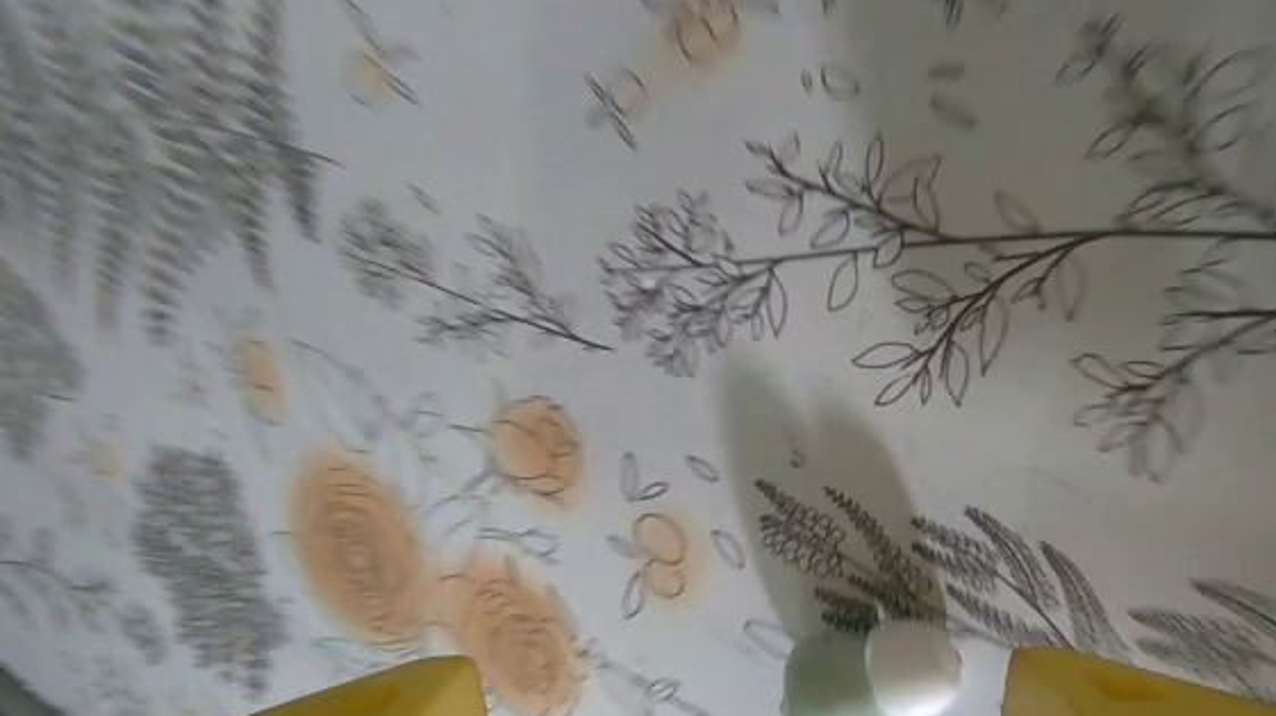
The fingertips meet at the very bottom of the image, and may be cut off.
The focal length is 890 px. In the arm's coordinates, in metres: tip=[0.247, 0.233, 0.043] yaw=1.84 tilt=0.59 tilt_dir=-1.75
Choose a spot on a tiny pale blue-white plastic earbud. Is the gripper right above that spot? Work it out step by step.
Tiny pale blue-white plastic earbud: pixel (870, 703)
Going straight down, the gripper lands at: (857, 588)
Error right in the picture ≈ 0.004 m
Error up in the picture ≈ -0.012 m
Picture right, in the arm's axes = (cos(yaw), sin(yaw)) = (cos(1.84), sin(1.84)) = (-0.266, 0.964)
Picture up, in the arm's axes = (-sin(yaw), cos(yaw)) = (-0.964, -0.266)
Move = error right × picture right + error up × picture up = 0.004 × (-0.266, 0.964) + (-0.012) × (-0.964, -0.266) = (0.011, 0.007) m
New position = tip + move = (0.247, 0.233) + (0.011, 0.007) = (0.258, 0.240) m
Length of the move = √(0.011² + 0.007²) = 0.013 m
Lined up (within 0.02 m)? 0.013 < 0.02, so yes
